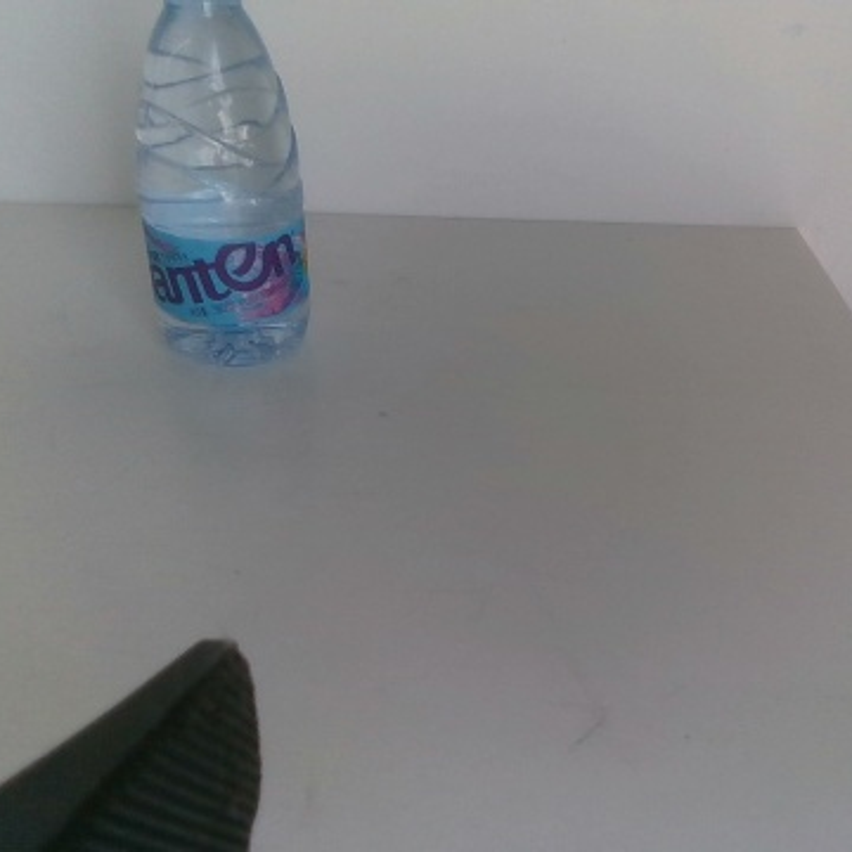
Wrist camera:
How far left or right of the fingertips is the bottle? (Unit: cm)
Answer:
13.2 cm left.
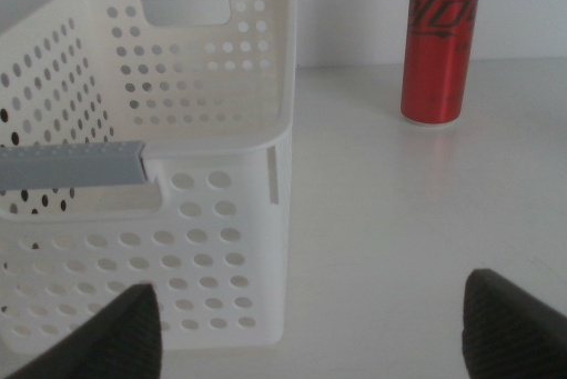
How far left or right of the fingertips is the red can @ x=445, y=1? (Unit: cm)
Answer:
10.8 cm right.
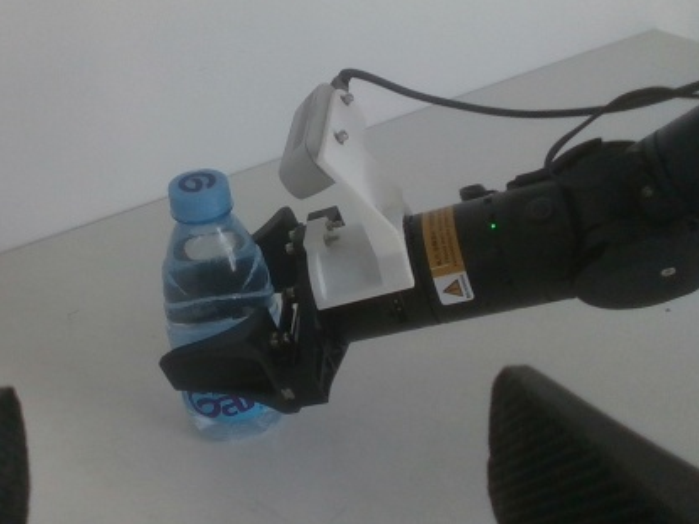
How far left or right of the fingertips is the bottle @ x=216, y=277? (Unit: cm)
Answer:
1.7 cm left.
